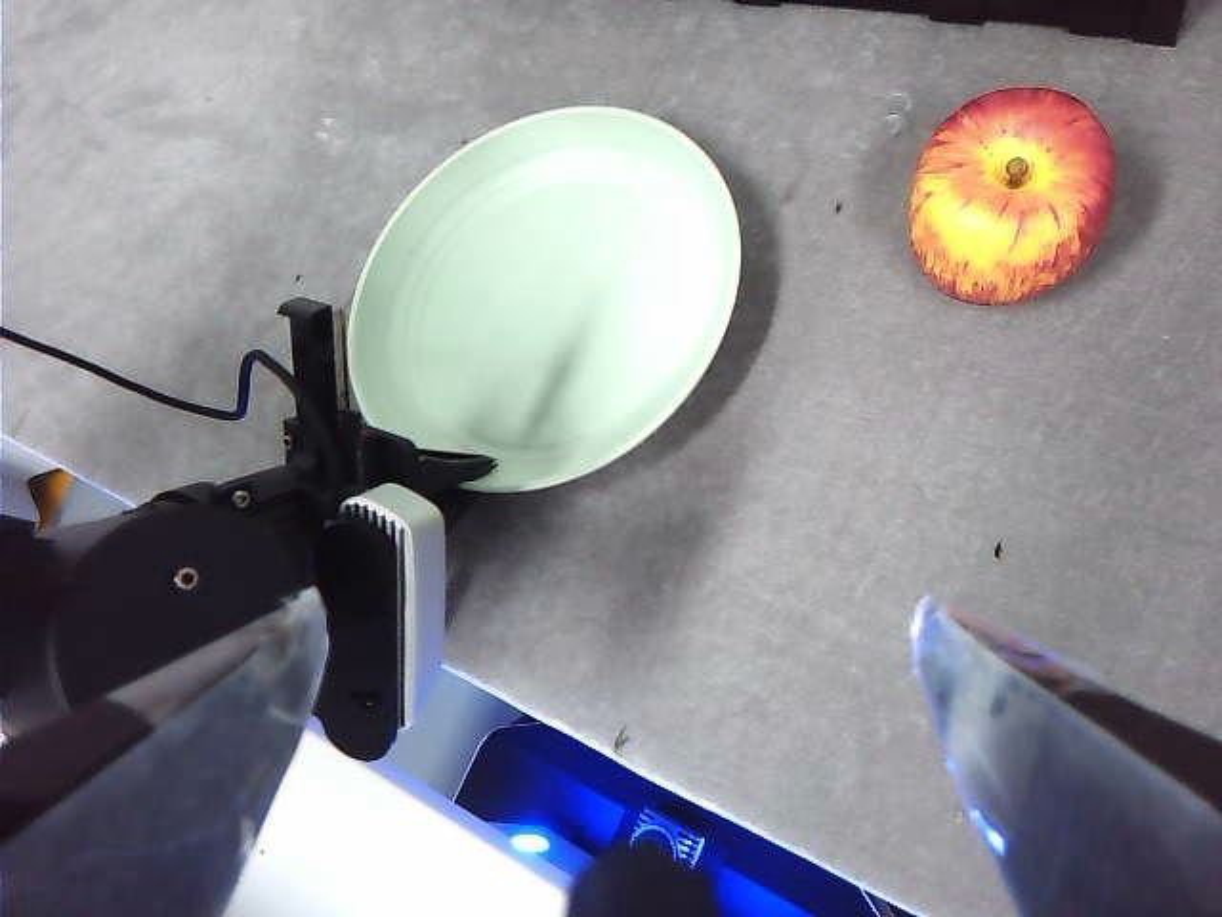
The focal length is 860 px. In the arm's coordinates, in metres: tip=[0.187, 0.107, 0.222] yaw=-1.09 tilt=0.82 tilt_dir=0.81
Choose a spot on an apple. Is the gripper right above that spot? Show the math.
Apple: at (1012, 190)
Spot straight below the gripper: (803, 739)
Gap right in the image ≈ 0.091 m
Gap up in the image ≈ 0.172 m
Image right, in the arm's axes = (cos(yaw), sin(yaw)) = (cos(-1.09), sin(-1.09)) = (0.462, -0.887)
Image up, in the arm's axes = (-sin(yaw), cos(yaw)) = (0.887, 0.462)
Move = gap right × image right + gap up × image up = 0.091 × (0.462, -0.887) + 0.172 × (0.887, 0.462) = (0.195, -0.001) m
Target = tip + move = (0.187, 0.107) + (0.195, -0.001) = (0.382, 0.106) m
Length of the move = √(0.195² + (-0.001)²) = 0.195 m
Lined up (within 0.02 m)? 0.195 ≥ 0.02, so no
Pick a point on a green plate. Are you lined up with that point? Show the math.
Green plate: at (554, 289)
Spot straight below the gripper: (803, 739)
Gap right in the image ≈ -0.108 m
Gap up in the image ≈ 0.213 m
Image right, in the arm's axes = (cos(yaw), sin(yaw)) = (cos(-1.09), sin(-1.09)) = (0.462, -0.887)
Image up, in the arm's axes = (-sin(yaw), cos(yaw)) = (0.887, 0.462)
Move = gap right × image right + gap up × image up = -0.108 × (0.462, -0.887) + 0.213 × (0.887, 0.462) = (0.139, 0.194) m
Target = tip + move = (0.187, 0.107) + (0.139, 0.194) = (0.326, 0.301) m
Length of the move = √(0.139² + 0.194²) = 0.239 m
Lined up (within 0.02 m)? 0.239 ≥ 0.02, so no
